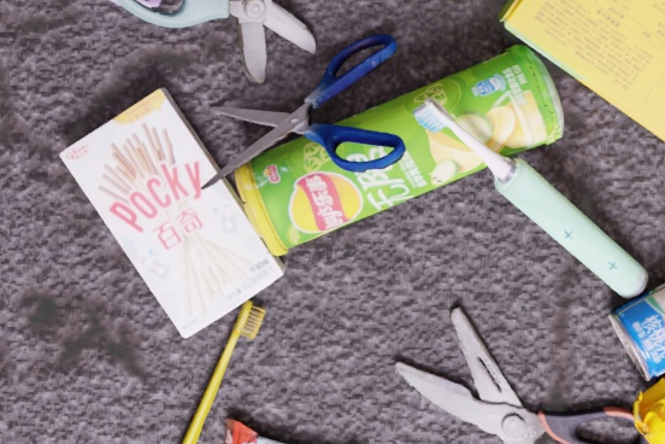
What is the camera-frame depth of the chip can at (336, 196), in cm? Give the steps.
Edges: (246, 215), (555, 86)
Physical size parallel to the image plane ≈ 22.7 cm
Size in the image = sqrt((555 - 246)^2 + (215 - 86)^2) = 335 px
Focal length ≈ 1110 px
Distance = focal length * physical size / size in the image = 1110 * 22.7 / 335 = 75.2 cm
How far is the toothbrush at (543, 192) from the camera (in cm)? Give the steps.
Edges: (425, 100), (643, 291)
Physical size parallel to the image plane ≈ 19.2 cm
Size in the image = sqrt((643 - 425)^2 + (291 - 100)^2) = 290 px
Distance = focal length * physical size / size in the image = 1110 * 19.2 / 290 = 73.5 cm
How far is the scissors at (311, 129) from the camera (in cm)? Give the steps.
Edges: (209, 178), (401, 157)
Physical size parallel to the image plane ≈ 12.9 cm
Size in the image = sqrt((401 - 209)^2 + (178 - 157)^2) = 193 px
Distance = focal length * physical size / size in the image = 1110 * 12.9 / 193 = 74.2 cm
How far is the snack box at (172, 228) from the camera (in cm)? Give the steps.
Edges: (110, 119), (236, 307)
Physical size parallel to the image plane ≈ 15.8 cm
Size in the image = sqrt((236 - 110)^2 + (307 - 119)^2) = 226 px
Distance = focal length * physical size / size in the image = 1110 * 15.8 / 226 = 77.6 cm
